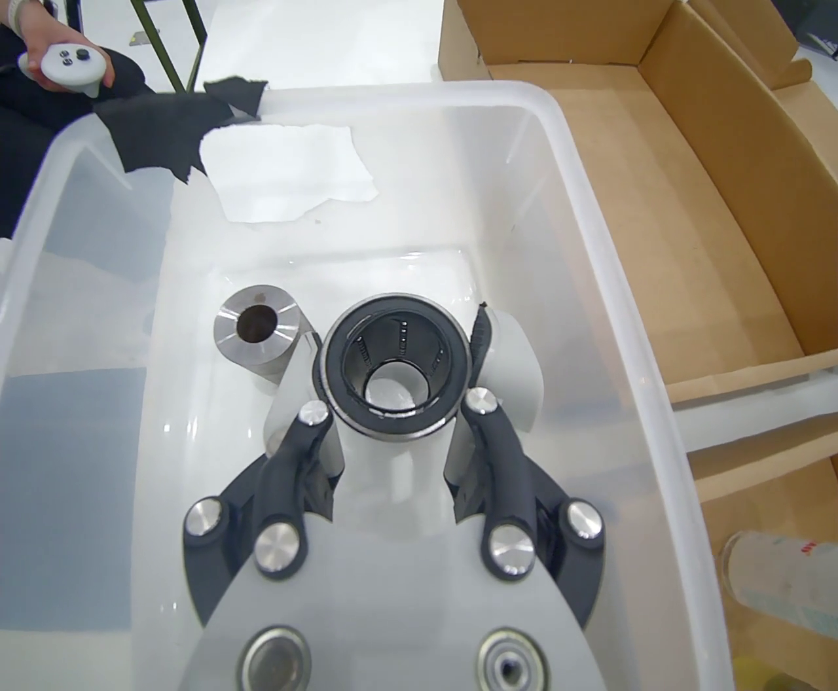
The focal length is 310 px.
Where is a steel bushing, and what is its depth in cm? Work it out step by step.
Location: (255, 331)
Opposite edges: (237, 364), (282, 289)
Span in pixels = √((282 − 237)² + (364 − 289)²) = 87 px
Actual span ≈ 3.7 cm
Depth = focal length × actual span ÷ span in pixels = 310 × 3.7 ÷ 87 = 13.2 cm
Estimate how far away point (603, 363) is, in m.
0.092
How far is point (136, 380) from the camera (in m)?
0.159
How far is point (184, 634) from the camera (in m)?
0.137
